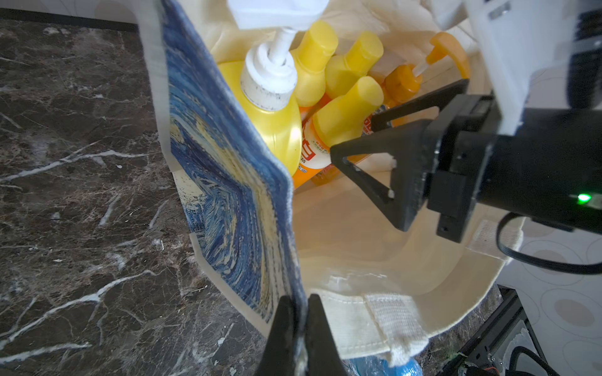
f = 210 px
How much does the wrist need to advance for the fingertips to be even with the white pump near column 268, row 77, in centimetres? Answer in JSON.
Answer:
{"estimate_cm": 7.5}
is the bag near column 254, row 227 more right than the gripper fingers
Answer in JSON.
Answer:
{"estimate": false}
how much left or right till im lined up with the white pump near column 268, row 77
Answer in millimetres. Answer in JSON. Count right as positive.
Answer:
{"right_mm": -18}
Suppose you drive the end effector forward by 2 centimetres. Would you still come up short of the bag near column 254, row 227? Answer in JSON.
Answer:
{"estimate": true}
